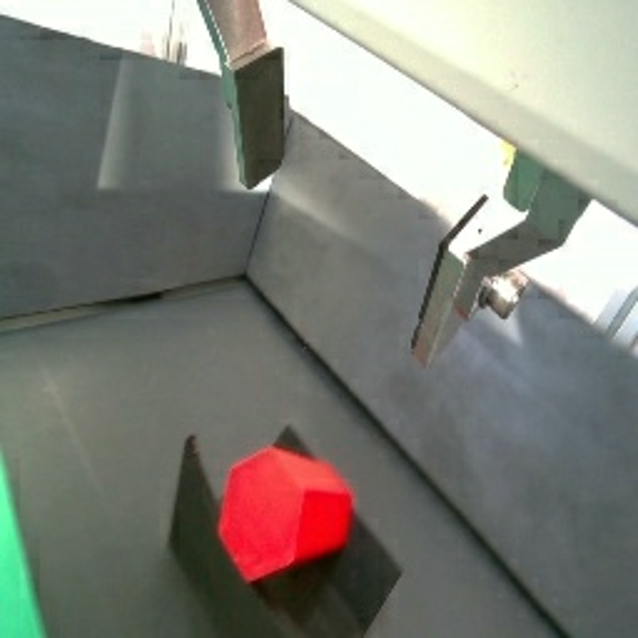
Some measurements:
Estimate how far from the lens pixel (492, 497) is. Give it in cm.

36.2 cm

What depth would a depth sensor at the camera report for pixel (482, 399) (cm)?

39.2 cm

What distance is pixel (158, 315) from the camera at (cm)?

41.8 cm

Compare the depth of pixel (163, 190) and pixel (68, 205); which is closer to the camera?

Pixel (68, 205)

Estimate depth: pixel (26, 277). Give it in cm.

34.3 cm

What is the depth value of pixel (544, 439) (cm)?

36.7 cm

